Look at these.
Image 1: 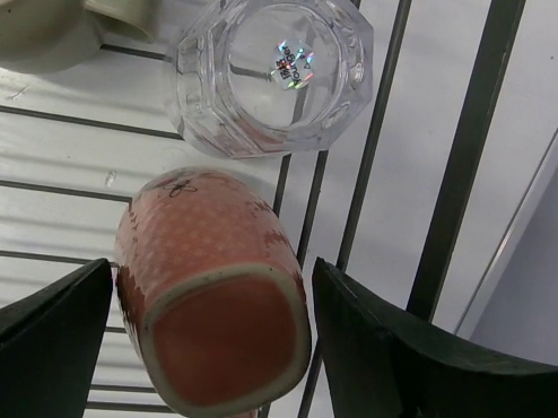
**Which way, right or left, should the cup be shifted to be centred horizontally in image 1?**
Right.

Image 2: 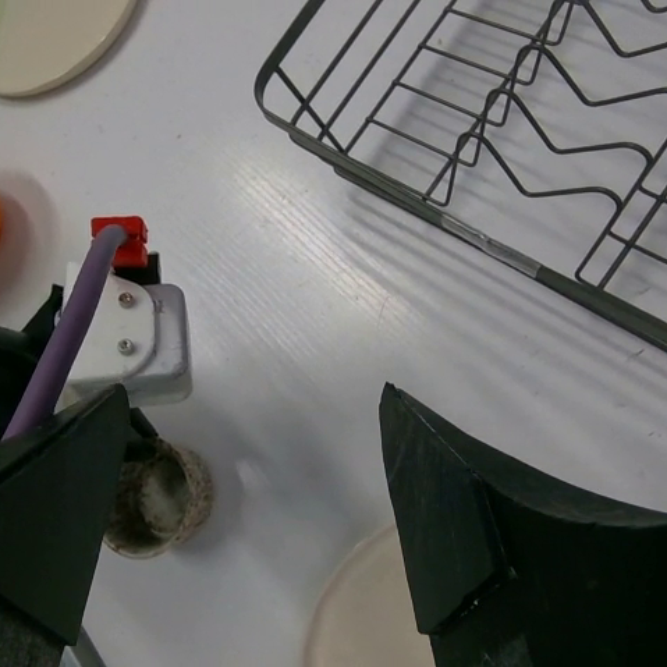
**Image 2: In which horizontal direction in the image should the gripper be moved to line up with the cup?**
Left.

